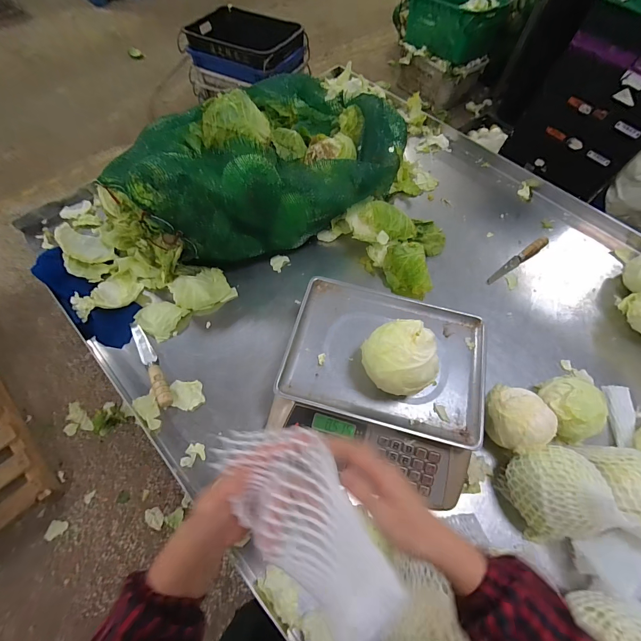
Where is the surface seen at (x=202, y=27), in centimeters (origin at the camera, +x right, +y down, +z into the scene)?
(-65.2, -161.4, 180.3)

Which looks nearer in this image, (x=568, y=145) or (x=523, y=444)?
(x=523, y=444)

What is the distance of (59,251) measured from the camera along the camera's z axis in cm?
66.4

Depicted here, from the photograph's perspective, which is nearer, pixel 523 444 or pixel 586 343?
pixel 523 444

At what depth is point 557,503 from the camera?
472 mm

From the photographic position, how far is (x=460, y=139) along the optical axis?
0.986 metres

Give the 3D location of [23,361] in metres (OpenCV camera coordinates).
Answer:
(-1.095, 0.152, 1.206)

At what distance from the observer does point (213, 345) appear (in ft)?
2.189

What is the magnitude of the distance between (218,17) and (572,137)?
1.887m

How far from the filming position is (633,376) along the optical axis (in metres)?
0.693

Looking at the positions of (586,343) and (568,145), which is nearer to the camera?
(586,343)

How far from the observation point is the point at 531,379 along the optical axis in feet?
2.190

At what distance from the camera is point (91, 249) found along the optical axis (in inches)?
28.39

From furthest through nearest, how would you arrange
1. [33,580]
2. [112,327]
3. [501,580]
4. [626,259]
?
1. [33,580]
2. [626,259]
3. [112,327]
4. [501,580]

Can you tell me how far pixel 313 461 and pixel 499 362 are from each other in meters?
0.544

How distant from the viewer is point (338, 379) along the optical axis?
0.549 m

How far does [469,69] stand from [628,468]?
2654 mm

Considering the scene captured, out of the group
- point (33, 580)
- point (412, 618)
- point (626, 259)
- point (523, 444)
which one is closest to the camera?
point (412, 618)

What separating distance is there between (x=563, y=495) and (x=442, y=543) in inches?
11.59

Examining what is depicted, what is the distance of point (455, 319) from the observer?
23.90 inches

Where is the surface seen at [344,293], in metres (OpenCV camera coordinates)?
(0.046, -0.052, 0.621)

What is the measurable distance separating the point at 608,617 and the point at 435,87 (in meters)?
2.808

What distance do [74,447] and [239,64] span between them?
186.8 centimetres
